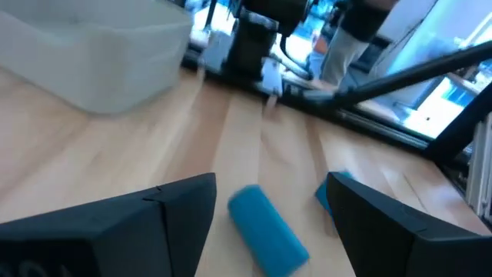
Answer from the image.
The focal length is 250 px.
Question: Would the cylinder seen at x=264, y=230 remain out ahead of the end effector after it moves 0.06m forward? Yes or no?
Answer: no

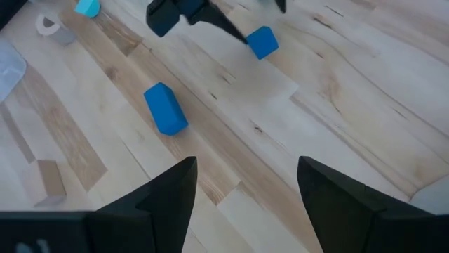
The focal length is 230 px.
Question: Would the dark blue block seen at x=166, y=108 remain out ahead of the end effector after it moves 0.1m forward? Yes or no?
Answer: yes

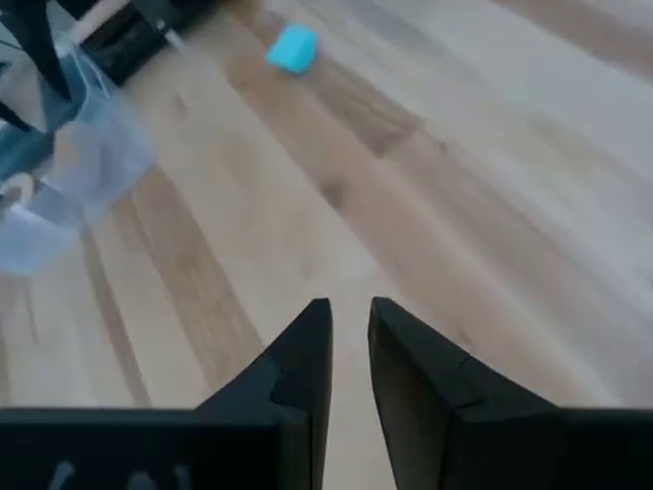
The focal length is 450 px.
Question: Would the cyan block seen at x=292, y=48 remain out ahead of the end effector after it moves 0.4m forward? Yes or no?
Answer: no

